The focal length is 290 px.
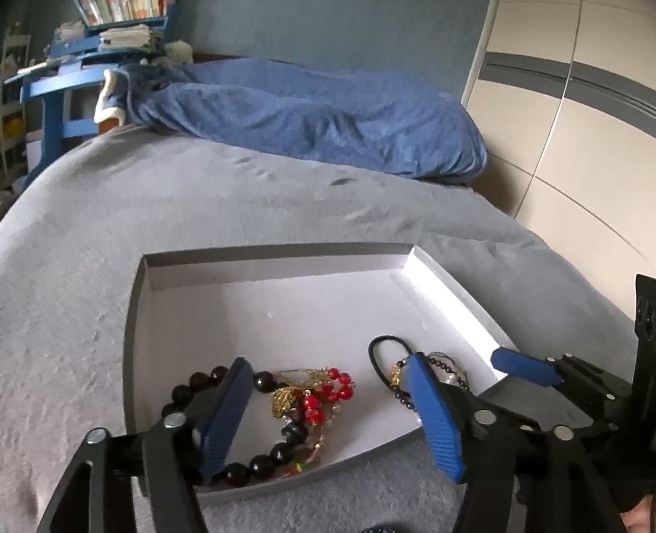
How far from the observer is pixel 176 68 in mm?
871

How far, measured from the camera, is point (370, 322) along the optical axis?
0.257m

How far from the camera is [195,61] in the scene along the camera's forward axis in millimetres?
1155

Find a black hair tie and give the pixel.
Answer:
[381,354]

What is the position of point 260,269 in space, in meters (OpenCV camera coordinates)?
(-0.062, 0.002, 0.265)

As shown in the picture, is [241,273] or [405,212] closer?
[241,273]

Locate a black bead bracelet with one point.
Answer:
(262, 463)

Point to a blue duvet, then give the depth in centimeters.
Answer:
(312, 112), 84.8 centimeters

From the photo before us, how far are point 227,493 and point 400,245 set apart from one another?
29.4 cm

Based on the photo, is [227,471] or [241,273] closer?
[227,471]

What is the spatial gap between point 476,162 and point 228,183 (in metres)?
0.864

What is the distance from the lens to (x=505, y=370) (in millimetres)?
181

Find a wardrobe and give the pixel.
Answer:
[592, 117]

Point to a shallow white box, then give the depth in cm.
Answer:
[279, 266], 27.2 cm

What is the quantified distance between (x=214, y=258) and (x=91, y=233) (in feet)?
0.648

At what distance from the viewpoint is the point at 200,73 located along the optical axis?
90.8 centimetres

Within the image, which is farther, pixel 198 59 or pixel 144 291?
pixel 198 59

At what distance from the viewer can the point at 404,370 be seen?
0.206m

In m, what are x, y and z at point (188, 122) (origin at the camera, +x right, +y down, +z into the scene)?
(-0.422, -0.448, 0.742)

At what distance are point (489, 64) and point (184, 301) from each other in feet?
7.395

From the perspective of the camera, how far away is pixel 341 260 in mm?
302

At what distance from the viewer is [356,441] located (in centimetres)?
15.8
